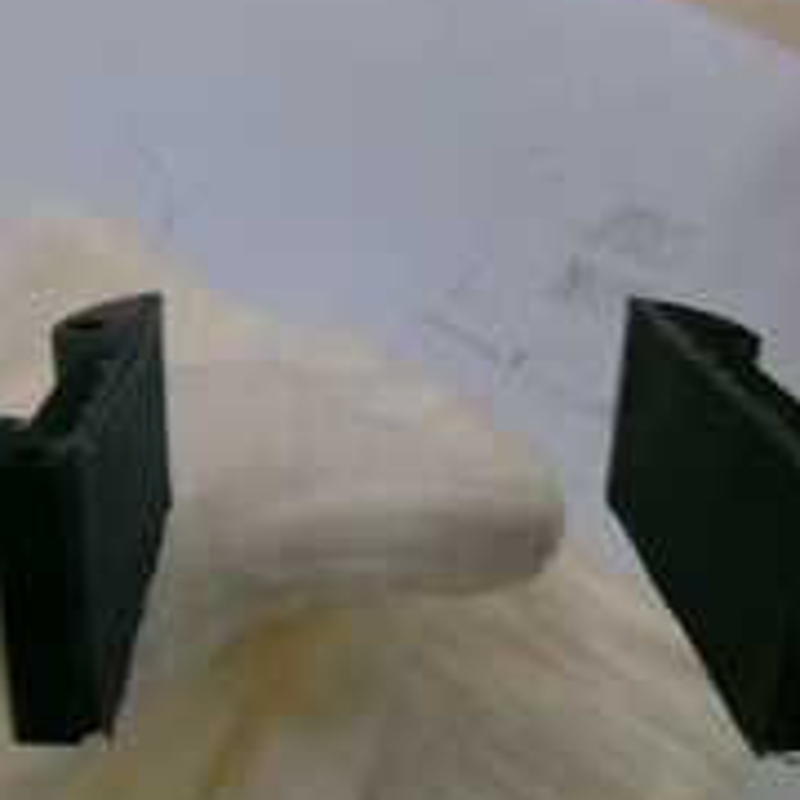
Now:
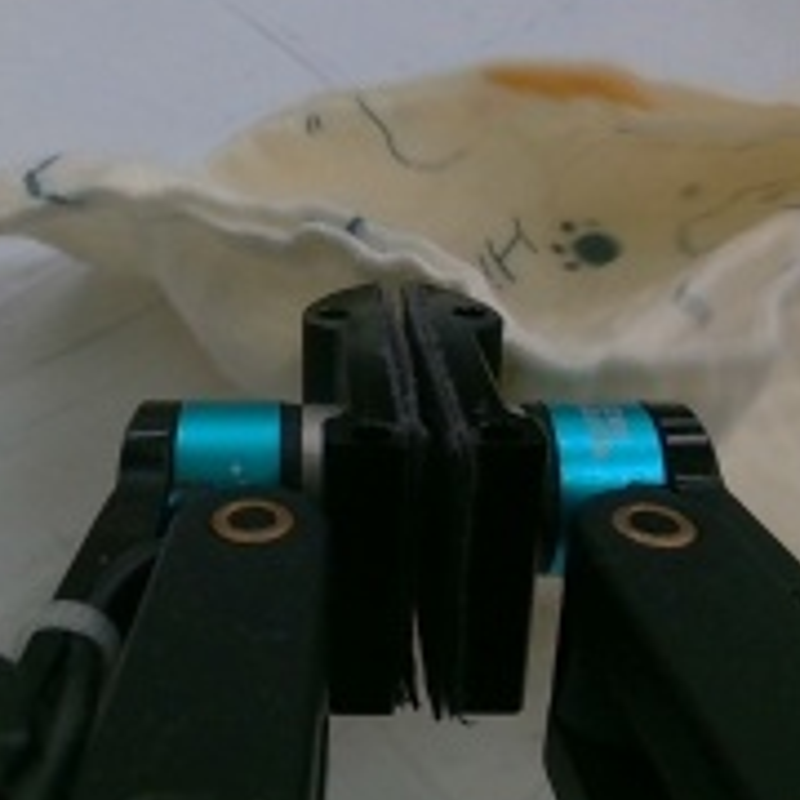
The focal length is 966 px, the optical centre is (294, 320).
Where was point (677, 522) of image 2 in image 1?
on the gripper
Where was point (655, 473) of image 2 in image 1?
on the gripper
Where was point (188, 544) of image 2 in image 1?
on the gripper
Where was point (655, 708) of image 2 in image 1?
on the gripper
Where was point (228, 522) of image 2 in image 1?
on the gripper
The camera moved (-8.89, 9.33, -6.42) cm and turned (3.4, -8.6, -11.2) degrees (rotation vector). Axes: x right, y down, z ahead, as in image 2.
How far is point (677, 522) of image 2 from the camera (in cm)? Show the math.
Match in image 1: it moves with the camera, so can't triangulate
Estimated depth ~ 7.2 cm
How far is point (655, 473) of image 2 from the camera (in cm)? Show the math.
Match in image 1: it moves with the camera, so can't triangulate
Estimated depth ~ 8.0 cm
